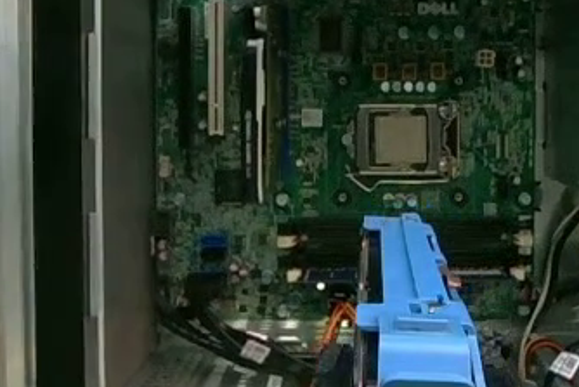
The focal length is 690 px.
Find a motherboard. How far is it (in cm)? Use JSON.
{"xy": [326, 98], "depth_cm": 44.1}
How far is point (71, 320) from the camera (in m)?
0.286
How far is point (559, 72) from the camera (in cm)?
42.5
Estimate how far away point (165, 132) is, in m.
0.439
